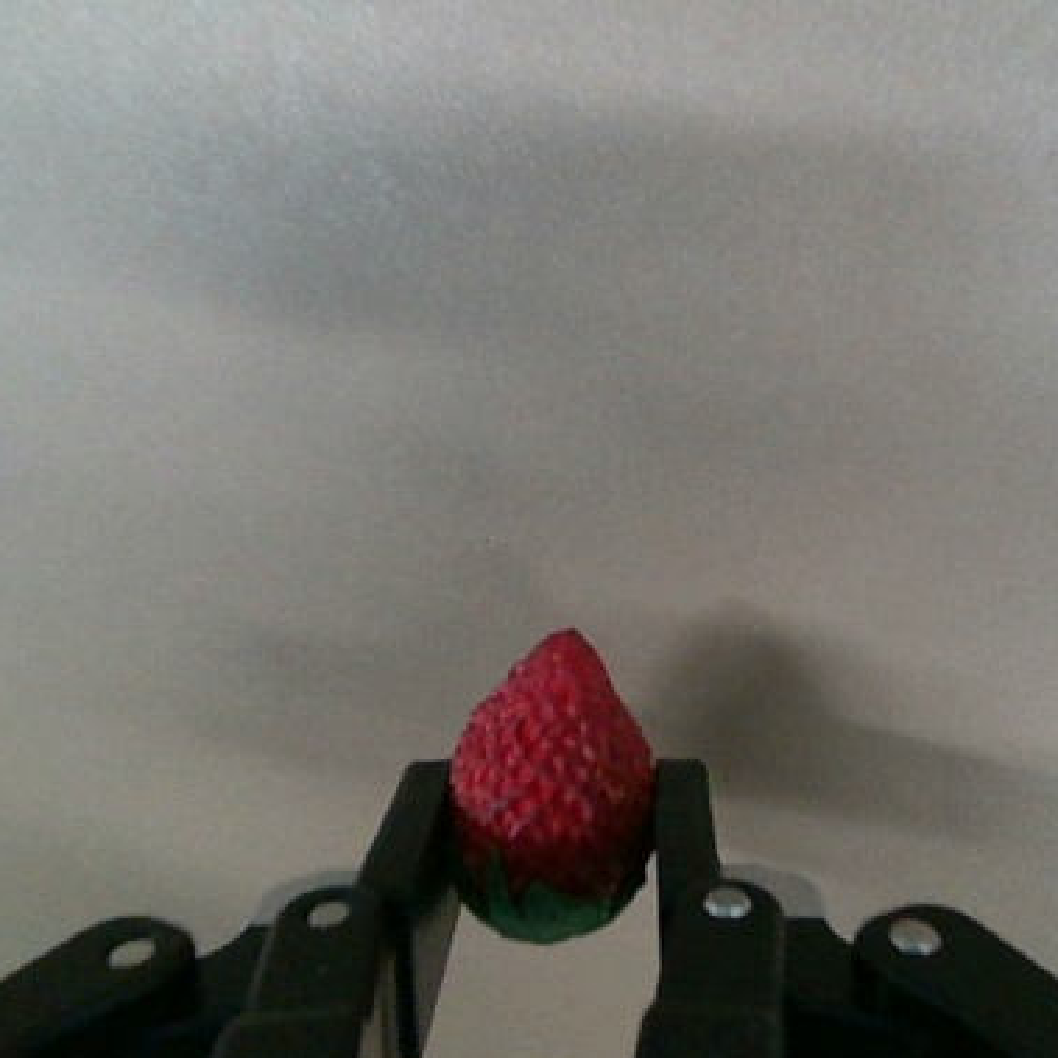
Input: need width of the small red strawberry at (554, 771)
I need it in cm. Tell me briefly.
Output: Around 2.6 cm, I'd say.
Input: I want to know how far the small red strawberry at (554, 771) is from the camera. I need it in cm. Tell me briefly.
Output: 13.7 cm, roughly.
